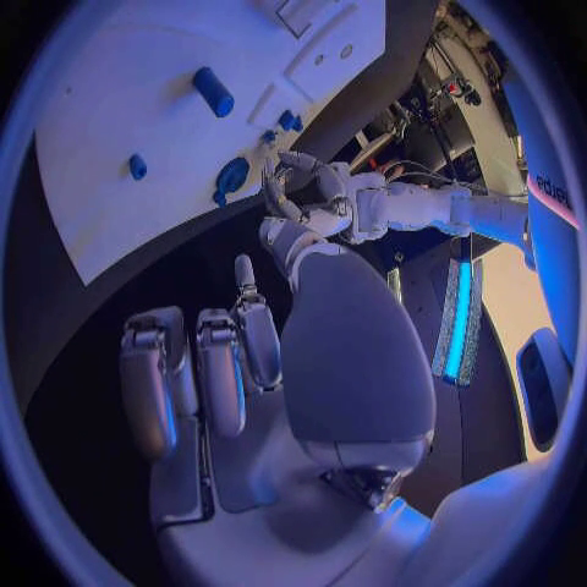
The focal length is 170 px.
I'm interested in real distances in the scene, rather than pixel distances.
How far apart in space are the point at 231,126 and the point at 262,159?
13.4 cm

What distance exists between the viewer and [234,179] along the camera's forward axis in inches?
9.31

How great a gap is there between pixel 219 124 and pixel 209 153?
37mm

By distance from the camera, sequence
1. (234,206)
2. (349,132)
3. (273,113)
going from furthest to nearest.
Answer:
(349,132), (234,206), (273,113)

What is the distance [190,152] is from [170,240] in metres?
0.161

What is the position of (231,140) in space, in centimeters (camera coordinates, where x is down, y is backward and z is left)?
(-16.0, -17.4, 7.6)

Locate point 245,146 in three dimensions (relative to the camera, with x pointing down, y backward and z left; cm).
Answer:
(-17.6, -20.6, 6.6)

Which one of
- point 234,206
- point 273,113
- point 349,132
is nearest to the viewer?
point 273,113

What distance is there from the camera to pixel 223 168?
8.31 inches

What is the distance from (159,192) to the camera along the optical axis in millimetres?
144

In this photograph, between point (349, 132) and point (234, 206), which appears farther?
point (349, 132)

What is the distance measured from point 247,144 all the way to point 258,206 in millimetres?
283

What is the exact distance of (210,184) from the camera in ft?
0.725

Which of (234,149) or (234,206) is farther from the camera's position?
(234,206)

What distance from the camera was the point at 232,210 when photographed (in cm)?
39.0

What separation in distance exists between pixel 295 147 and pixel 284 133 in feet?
0.303

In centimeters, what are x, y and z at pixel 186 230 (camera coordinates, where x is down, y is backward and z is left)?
(-9.5, -27.2, 19.7)

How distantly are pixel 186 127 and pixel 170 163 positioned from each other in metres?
0.037

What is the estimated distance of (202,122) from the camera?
4.68 inches

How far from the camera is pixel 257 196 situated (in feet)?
1.415

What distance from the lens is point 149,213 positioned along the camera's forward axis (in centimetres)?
15.3

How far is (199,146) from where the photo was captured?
143 millimetres

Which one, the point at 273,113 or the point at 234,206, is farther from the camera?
the point at 234,206
